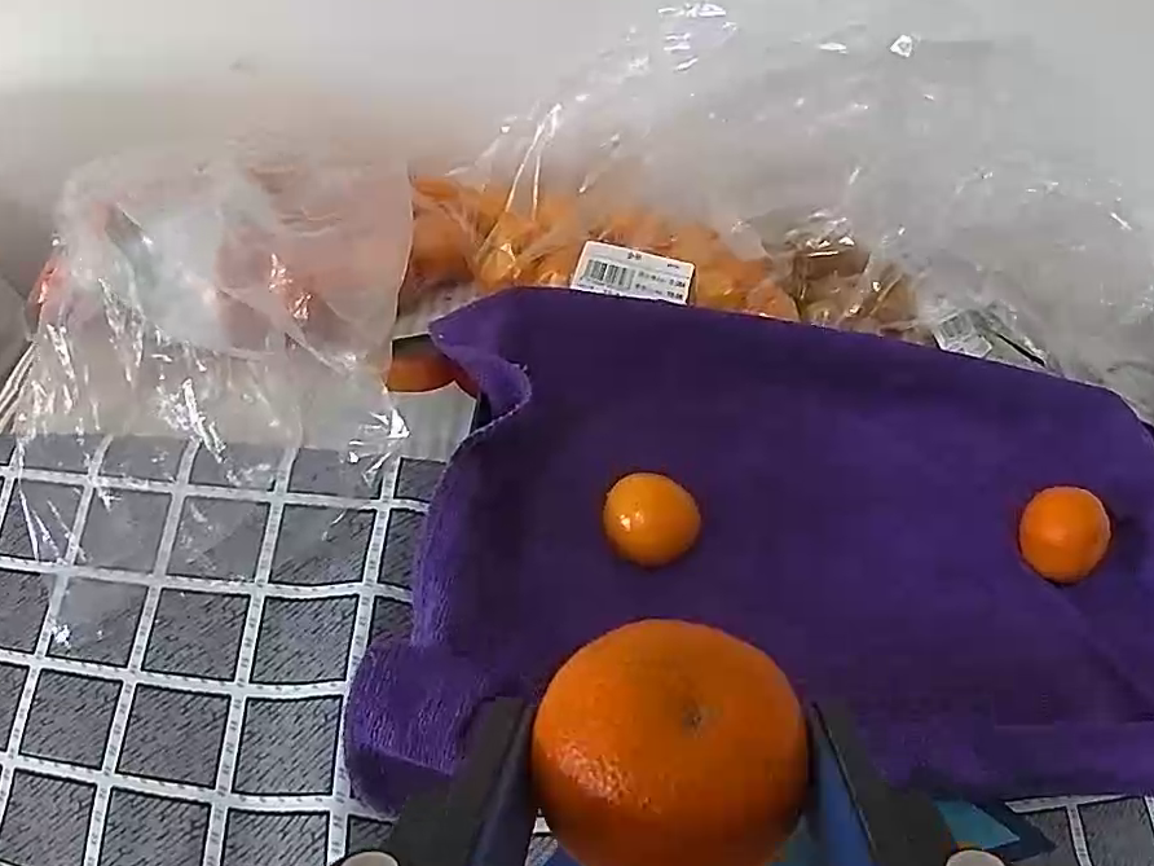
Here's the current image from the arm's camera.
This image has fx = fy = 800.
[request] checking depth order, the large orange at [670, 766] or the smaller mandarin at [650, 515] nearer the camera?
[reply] Looks like the large orange.
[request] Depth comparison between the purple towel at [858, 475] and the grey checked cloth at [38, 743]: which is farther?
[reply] The purple towel is the more distant one.
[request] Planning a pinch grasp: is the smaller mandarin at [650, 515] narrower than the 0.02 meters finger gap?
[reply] no
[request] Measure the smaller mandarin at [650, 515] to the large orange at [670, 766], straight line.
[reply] About 18.0 centimeters, straight-line.
